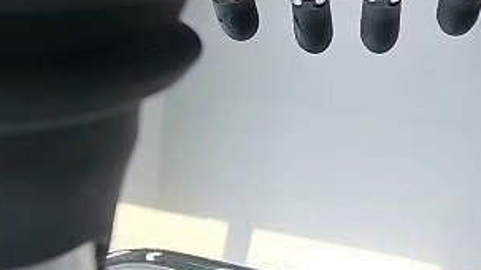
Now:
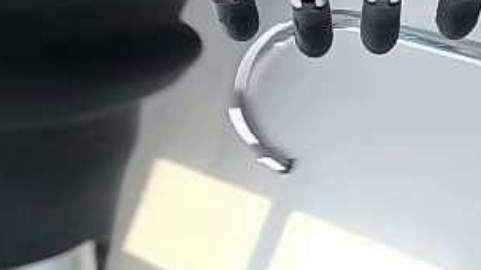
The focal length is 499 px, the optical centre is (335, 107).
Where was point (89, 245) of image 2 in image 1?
on the gripper
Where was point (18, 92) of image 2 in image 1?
on the gripper
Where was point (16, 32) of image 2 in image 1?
on the gripper
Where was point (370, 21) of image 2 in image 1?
on the gripper
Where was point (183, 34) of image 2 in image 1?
on the gripper
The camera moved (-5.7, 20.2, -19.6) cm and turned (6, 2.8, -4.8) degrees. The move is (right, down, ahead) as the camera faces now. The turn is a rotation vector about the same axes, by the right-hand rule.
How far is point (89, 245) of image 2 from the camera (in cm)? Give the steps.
Match in image 1: it moves with the camera, so can't triangulate
Estimated depth ≈ 7.0 cm
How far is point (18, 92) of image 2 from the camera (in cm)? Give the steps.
Match in image 1: it moves with the camera, so can't triangulate
Estimated depth ≈ 5.4 cm
